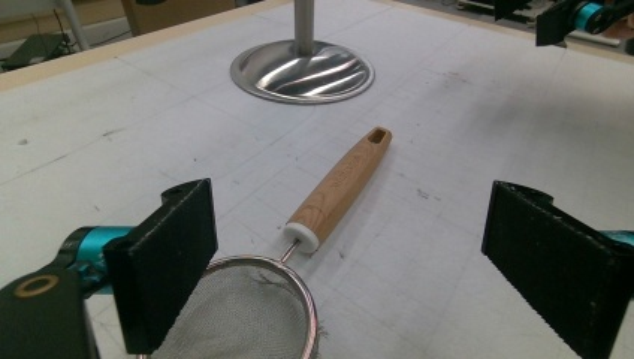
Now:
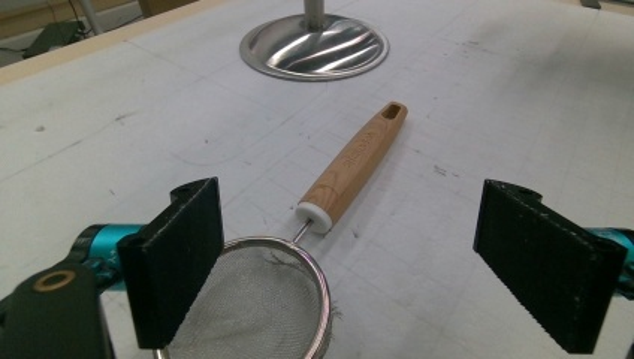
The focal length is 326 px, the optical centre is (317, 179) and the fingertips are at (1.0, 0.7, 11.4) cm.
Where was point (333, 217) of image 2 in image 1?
[320, 237]
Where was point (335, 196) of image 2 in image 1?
[323, 217]
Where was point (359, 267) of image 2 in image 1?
[345, 287]
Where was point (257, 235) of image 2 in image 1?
[245, 254]
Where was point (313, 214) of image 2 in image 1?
[300, 234]
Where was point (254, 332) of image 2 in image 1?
[240, 353]
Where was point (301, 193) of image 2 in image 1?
[289, 213]
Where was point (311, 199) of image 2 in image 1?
[299, 220]
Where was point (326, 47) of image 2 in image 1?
[315, 71]
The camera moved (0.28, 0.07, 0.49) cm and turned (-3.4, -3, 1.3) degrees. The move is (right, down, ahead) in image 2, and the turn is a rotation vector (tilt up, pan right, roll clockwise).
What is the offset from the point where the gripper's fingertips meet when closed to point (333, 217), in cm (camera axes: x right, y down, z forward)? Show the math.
Match in image 1: (320, 237)
Lens distortion: small
Corrected for the turn = (320, 237) rotated by (3.4, 3, -1.3) degrees = (338, 217)
Parallax in x = 338 − 333 = 5 px, too small to triangulate
Estimated depth ≈ 16.2 cm
Right of the camera = (x − centre x) × depth / focal length = (333 − 317) × 16.2 / 326 = 0.8 cm
Down from the camera = (y − centre y) × depth / focal length = (217 − 179) × 16.2 / 326 = 1.9 cm
From the fingertips = (right, down, depth) − fingertips = (0.8, 1.9, 16.2) − (1.0, 0.7, 11.4) = (-0.2, 1.2, 4.8) cm
Between the fingers? no
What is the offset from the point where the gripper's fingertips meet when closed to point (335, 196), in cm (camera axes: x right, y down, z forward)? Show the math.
Match in image 1: (323, 217)
Lens distortion: small
Corrected for the turn = (323, 217) rotated by (3.4, 3, -1.3) degrees = (341, 197)
Parallax in x = 341 − 335 = 6 px, too small to triangulate
Estimated depth ≈ 16.6 cm
Right of the camera = (x − centre x) × depth / focal length = (335 − 317) × 16.6 / 326 = 0.9 cm
Down from the camera = (y − centre y) × depth / focal length = (196 − 179) × 16.6 / 326 = 0.9 cm
From the fingertips = (right, down, depth) − fingertips = (0.9, 0.9, 16.6) − (1.0, 0.7, 11.4) = (-0.1, 0.2, 5.2) cm
Between the fingers? no
